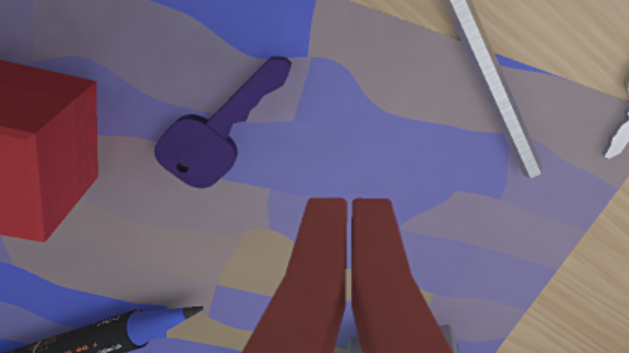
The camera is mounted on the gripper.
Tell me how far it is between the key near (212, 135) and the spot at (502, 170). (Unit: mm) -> Around 96 mm
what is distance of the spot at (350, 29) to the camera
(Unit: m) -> Around 0.140 m
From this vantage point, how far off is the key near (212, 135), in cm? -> Around 15.9 cm
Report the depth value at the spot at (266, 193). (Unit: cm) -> Around 17.4 cm
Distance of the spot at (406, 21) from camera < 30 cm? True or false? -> True
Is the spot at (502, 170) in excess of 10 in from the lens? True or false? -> False
